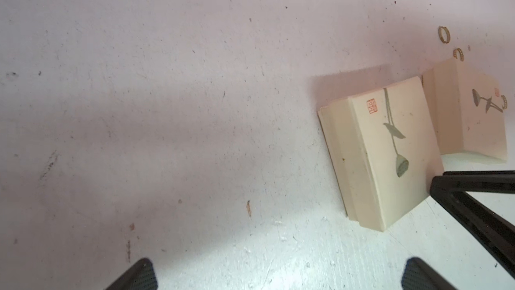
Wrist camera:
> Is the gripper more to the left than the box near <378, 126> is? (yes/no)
yes
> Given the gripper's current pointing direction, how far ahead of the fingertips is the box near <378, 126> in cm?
9.7 centimetres
